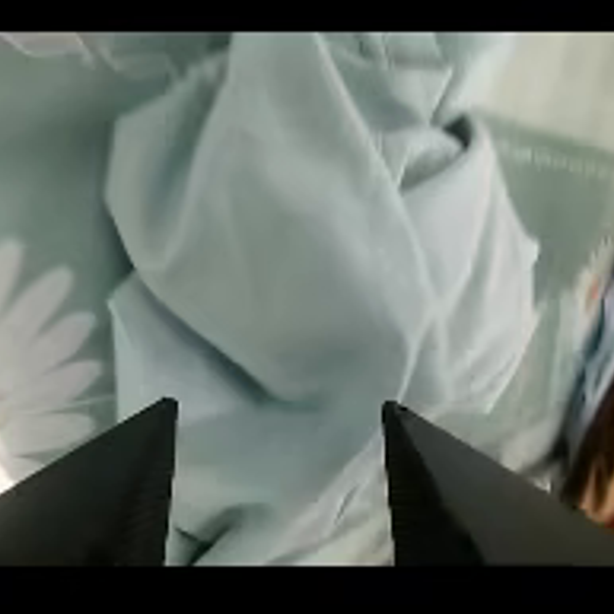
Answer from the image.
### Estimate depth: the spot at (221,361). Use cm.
30.3 centimetres

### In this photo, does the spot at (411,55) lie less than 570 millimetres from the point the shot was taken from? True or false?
true

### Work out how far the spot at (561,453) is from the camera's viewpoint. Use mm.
794 millimetres

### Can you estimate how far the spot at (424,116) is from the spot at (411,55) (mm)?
31 millimetres

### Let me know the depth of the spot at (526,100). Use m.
0.467 metres

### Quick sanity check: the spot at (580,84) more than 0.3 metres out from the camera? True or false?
true

